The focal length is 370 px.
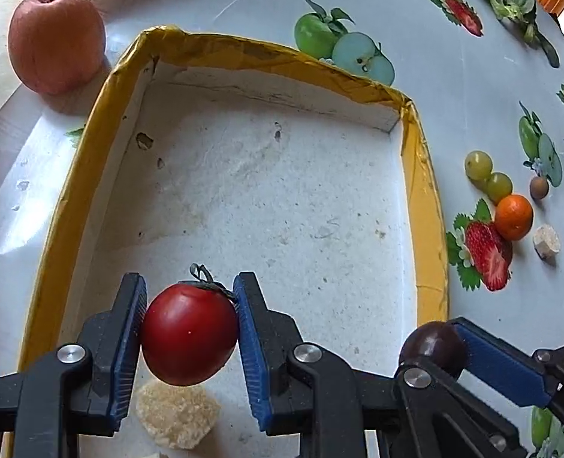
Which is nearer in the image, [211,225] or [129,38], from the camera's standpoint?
[211,225]

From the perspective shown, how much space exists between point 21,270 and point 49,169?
2.58 inches

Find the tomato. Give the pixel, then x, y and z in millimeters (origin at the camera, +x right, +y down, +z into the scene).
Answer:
[190, 333], at (-24, 30, 98)

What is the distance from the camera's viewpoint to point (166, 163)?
204 millimetres

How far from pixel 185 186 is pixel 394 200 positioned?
137mm

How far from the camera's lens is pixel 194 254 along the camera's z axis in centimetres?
19.3

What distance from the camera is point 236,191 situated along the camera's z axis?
0.21 meters

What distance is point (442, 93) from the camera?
299mm

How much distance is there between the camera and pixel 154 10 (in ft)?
0.80

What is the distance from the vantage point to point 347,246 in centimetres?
22.2

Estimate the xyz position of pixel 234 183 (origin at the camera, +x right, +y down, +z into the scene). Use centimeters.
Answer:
(-2.8, -2.7, 21.4)

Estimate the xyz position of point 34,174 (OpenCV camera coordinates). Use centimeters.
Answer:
(-14.8, -3.1, 18.5)

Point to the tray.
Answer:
(425,185)

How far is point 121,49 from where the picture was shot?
22.9 centimetres

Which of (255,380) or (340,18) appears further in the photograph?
(340,18)

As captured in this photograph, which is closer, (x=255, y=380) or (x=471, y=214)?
(x=255, y=380)

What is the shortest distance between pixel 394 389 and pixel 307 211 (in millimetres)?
154

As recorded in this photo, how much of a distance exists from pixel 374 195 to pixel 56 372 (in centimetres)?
21.4

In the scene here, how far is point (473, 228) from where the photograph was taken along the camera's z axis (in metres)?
0.27
